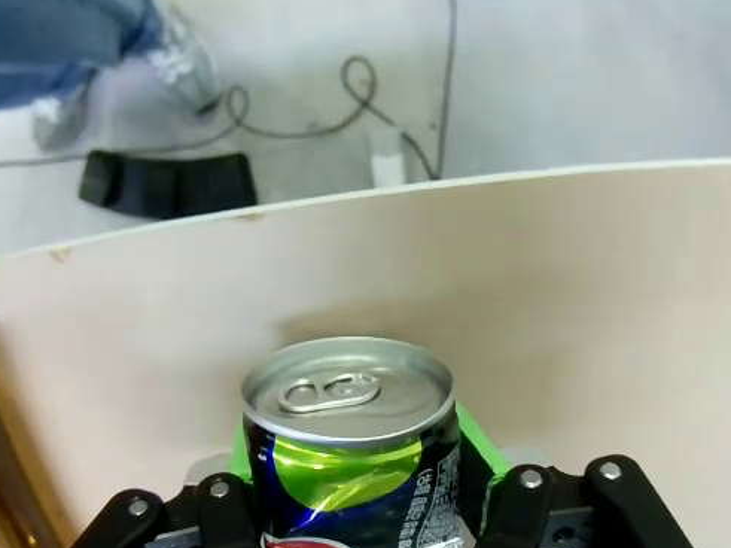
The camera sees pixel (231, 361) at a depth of 15 centimeters.
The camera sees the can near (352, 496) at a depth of 11 centimeters.
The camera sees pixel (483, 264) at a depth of 15 centimeters.
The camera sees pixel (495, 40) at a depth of 88 centimeters.
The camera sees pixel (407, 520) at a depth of 11 centimeters.
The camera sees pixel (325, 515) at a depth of 11 centimeters.
